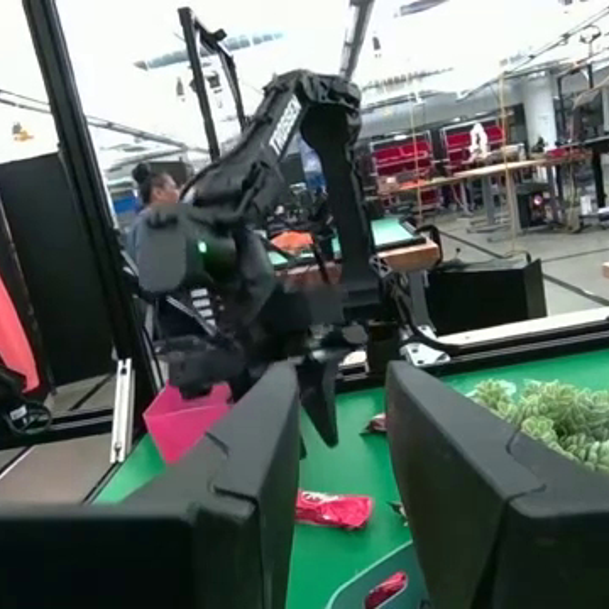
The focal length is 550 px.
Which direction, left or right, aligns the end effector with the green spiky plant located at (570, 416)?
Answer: right
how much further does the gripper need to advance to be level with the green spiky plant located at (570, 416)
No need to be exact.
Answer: 17 cm
